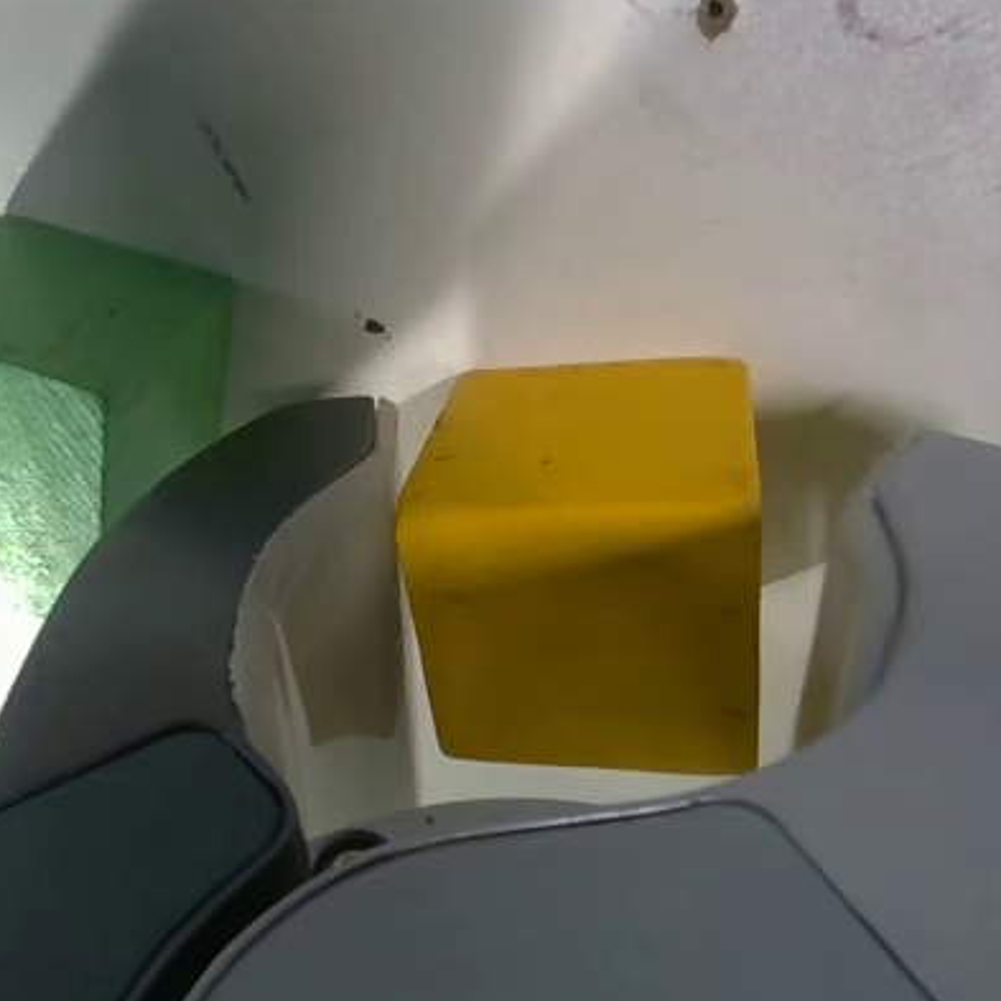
1. Swiping on a touchscreen showing this image from the small green solid cube at 24,375 straight over to the yellow cube at 579,520, would the swipe go left or right?
Right.
2. Keeping the small green solid cube at 24,375 visible while masking the yellow cube at 579,520, from which side of the image should a card slide in: right or left?
Right.
